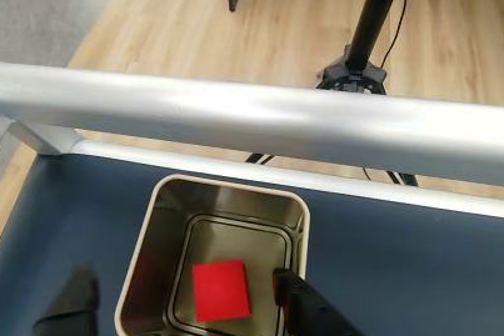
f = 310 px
In image terms, the vertical direction the tin at 150,229 must move to reach the red cube at 220,291 is down.
To be in the horizontal centre of the wrist-camera image, the tin at 150,229 would need to be nudged to the right.
